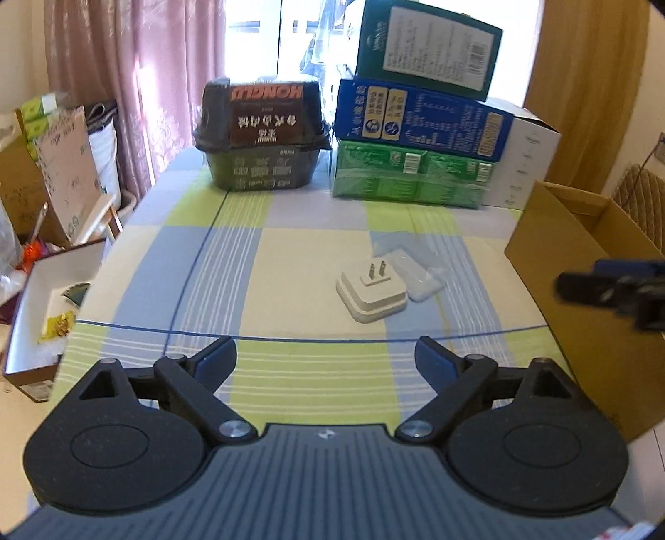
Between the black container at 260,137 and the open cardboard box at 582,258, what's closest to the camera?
open cardboard box

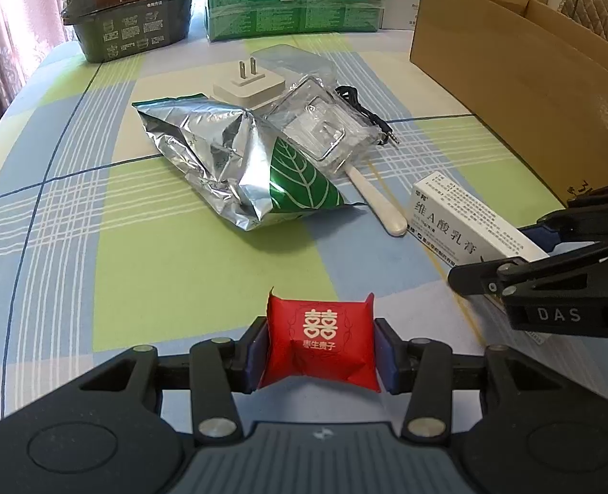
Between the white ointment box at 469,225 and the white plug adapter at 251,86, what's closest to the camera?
white ointment box

